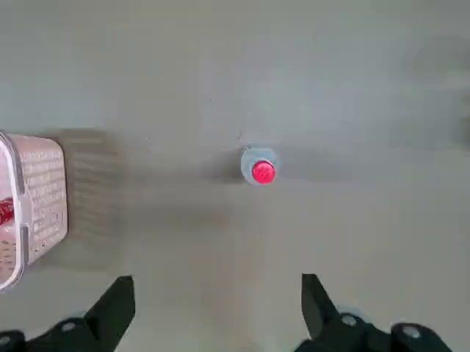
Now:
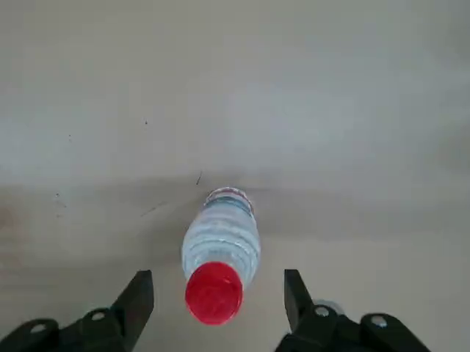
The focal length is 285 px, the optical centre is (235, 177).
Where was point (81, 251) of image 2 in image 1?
[161, 176]
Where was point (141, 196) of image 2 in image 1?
[202, 145]
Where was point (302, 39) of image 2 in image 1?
[311, 56]
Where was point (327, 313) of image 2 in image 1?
on the gripper
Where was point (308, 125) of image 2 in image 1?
[310, 109]
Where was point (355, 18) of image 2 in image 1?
[344, 46]
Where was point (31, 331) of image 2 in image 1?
on the gripper
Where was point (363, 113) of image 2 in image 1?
[343, 105]
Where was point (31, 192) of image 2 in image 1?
[133, 136]
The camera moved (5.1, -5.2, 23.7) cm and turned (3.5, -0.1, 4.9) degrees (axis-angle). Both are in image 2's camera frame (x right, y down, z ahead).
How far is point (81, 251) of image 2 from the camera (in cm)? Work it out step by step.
Match in image 1: (161, 176)
Lens distortion: small
Corrected for the turn = (161, 176) rotated by (-3.5, 0.1, -4.9) degrees = (162, 200)
Parallax in x = 162 - 81 = 81 px
Pixels from centre = 162 - 235 = -73 px
Depth = (focal length × move right - pixels from centre × move ahead) / parallax = (285 × 5.1 - (-73) × 23.7) / 81 = (1453.5 - (-1730.1)) / 81 = 3183.6 / 81 = 39.3 cm
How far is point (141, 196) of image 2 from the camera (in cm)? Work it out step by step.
Match in image 1: (202, 145)
Lens distortion: small
Corrected for the turn = (202, 145) rotated by (-3.5, 0.1, -4.9) degrees = (201, 165)
Parallax in x = 201 - 141 = 60 px
Pixels from centre = 201 - 235 = -34 px
Depth = (focal length × move right - pixels from centre × move ahead) / parallax = (285 × 5.1 - (-34) × 23.7) / 60 = (1453.5 - (-805.8)) / 60 = 2259.3 / 60 = 37.7 cm
